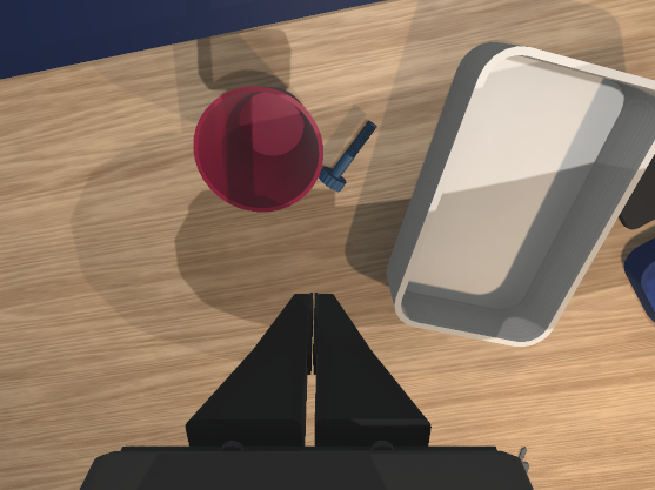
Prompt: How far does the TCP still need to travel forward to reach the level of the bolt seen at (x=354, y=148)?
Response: 0.209 m

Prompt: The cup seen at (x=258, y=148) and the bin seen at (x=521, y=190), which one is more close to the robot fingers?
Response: The cup

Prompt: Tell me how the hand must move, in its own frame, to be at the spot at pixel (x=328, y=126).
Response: 0.008 m right, 0.006 m up and 0.225 m forward

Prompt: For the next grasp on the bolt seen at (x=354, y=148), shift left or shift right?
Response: Right

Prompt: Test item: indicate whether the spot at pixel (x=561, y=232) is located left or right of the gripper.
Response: Right

